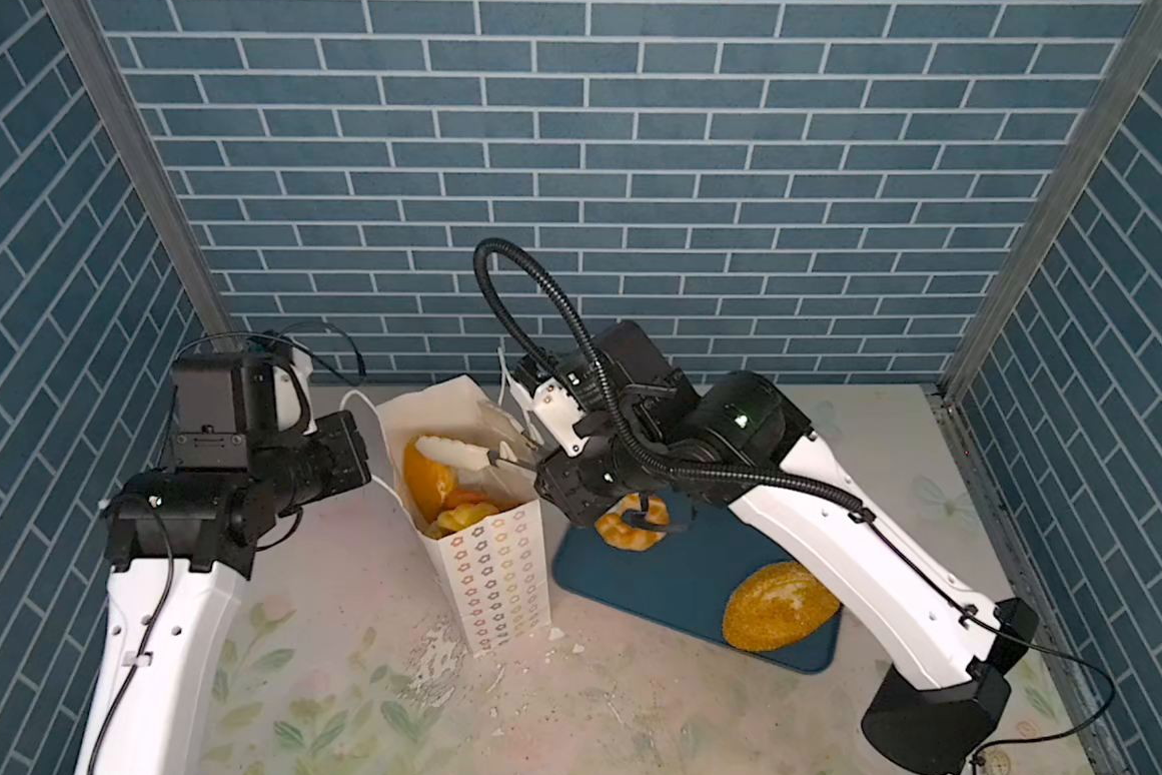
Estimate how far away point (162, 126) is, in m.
0.946
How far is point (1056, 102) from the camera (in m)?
0.922
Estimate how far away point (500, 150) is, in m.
0.963
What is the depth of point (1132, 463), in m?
0.880
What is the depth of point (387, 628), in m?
0.969
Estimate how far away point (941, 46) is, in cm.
86.5
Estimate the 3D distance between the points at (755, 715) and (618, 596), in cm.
22.6
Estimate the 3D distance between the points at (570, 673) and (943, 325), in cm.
81.9
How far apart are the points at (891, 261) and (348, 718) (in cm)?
98.5
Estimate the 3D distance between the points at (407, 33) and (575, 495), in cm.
60.1
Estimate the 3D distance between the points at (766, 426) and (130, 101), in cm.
90.2
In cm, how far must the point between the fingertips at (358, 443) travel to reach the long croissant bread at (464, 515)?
14.9
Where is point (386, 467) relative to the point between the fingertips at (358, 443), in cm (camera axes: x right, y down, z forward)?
1.0, 2.5, 6.8
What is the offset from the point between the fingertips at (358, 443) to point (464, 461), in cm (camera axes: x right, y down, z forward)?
10.0, 1.8, 2.8
